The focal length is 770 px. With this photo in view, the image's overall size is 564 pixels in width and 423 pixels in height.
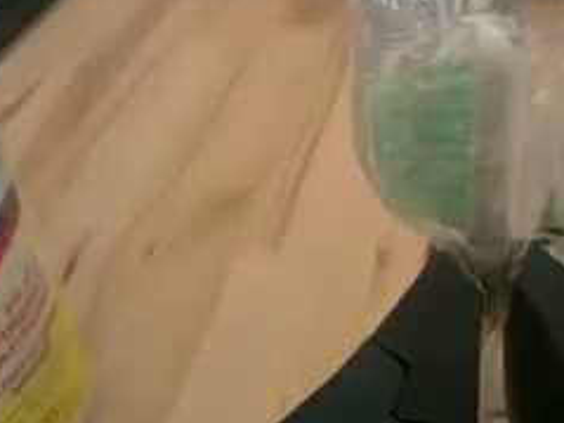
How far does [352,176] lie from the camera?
43.5 cm

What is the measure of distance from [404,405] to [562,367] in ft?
0.055

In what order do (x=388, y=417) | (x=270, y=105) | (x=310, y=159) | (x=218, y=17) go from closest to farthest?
(x=388, y=417) < (x=310, y=159) < (x=270, y=105) < (x=218, y=17)

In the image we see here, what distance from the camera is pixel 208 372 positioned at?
1.164 feet

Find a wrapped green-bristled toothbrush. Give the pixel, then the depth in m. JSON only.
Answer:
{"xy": [442, 133], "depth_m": 0.087}

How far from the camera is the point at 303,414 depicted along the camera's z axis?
6.4cm

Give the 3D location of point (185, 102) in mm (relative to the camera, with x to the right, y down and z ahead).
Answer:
(-60, -71, 507)

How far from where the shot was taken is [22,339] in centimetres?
28.9

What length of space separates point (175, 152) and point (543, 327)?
0.407 metres

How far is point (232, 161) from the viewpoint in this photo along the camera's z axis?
457 millimetres

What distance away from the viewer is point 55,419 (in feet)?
1.042

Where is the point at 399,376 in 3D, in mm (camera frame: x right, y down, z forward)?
(11, 14, 68)

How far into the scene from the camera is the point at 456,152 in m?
0.087

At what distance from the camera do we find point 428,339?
0.075 meters

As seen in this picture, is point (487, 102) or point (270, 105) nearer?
point (487, 102)

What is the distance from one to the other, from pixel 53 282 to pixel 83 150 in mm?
183

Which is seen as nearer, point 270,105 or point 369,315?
point 369,315

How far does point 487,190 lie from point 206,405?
0.893 ft
